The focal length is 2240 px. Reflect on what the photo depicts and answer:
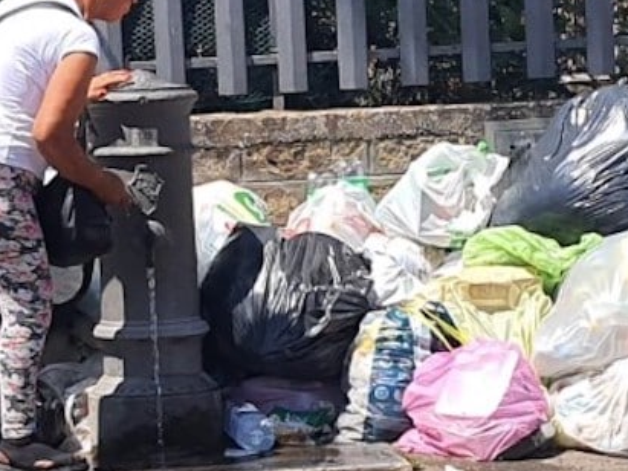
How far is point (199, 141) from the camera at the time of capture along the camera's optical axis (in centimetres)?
855

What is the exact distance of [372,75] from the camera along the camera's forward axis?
9.06 metres

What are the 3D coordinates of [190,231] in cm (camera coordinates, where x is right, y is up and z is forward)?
(-41, 1, 741)

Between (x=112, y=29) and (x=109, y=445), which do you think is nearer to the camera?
(x=109, y=445)

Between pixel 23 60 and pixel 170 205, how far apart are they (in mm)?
771

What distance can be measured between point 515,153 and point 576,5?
3.44 feet

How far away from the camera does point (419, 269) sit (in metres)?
8.11

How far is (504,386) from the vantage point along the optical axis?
7444mm

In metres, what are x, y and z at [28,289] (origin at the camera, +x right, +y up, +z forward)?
(-0.89, -0.17, 7.02)

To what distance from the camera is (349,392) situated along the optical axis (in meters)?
7.71

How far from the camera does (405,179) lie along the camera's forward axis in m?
8.33

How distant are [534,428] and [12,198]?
1893 mm

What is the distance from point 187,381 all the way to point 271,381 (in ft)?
1.42

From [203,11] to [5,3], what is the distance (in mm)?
1934

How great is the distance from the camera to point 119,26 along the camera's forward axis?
874 centimetres

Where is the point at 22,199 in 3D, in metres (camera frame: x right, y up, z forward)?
(-0.90, 0.11, 6.95)

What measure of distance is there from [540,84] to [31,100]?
2.86 m

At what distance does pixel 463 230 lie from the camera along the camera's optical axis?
27.0 feet

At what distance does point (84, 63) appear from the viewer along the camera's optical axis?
6810 mm

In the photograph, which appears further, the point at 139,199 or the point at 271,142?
the point at 271,142
